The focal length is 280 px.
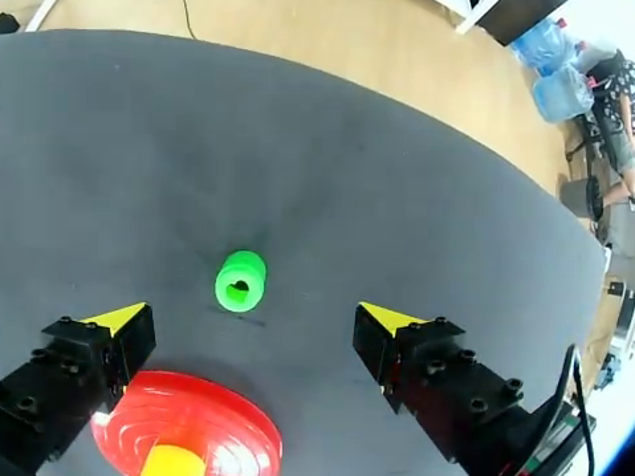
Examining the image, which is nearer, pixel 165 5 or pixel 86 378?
pixel 86 378

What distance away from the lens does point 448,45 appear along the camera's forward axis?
3.068 ft

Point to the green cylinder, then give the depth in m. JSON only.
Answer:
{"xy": [241, 280], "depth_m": 0.137}

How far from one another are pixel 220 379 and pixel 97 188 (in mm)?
168

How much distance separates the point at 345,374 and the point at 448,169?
0.579ft

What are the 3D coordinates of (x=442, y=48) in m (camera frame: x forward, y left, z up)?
(0.930, -0.593, 0.785)

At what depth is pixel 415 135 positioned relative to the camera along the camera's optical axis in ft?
0.642

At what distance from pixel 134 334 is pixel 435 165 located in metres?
0.218

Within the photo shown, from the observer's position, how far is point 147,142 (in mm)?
159

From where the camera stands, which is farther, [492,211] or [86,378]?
[492,211]

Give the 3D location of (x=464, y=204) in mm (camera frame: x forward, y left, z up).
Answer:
(208, -123, 24)

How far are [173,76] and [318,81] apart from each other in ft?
0.352

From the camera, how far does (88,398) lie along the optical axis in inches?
1.88

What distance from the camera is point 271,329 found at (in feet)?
0.605

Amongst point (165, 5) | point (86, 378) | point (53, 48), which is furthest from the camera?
point (165, 5)

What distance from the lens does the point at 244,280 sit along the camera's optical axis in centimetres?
12.9

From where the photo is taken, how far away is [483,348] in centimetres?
22.6

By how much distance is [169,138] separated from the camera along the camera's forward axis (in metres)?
0.161
